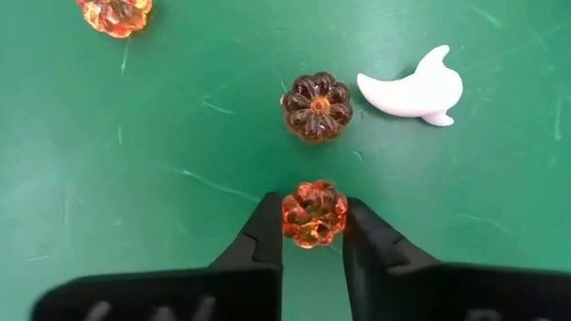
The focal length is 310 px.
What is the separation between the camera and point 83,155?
0.402 feet

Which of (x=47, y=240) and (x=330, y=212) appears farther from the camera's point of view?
(x=47, y=240)

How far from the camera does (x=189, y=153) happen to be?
120 millimetres

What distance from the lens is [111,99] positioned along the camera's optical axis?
119 mm

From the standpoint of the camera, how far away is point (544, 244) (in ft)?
0.39

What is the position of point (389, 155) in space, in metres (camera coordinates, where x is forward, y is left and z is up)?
(0.118, -0.039, 0.002)

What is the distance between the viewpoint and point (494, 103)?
0.11 metres

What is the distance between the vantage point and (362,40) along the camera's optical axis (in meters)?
0.11

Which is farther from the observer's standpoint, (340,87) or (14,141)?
(14,141)

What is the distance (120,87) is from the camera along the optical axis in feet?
0.39

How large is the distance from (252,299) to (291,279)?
0.09m

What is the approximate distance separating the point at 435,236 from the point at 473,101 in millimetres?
53

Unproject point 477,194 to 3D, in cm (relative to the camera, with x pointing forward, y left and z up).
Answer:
(11.8, -7.3, -1.3)

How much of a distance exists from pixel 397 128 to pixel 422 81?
1.9cm

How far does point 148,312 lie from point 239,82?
9.2 cm

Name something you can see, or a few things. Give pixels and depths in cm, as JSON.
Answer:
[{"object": "orange pumpkin", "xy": [312, 214], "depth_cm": 9.8}]

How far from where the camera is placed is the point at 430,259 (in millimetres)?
65
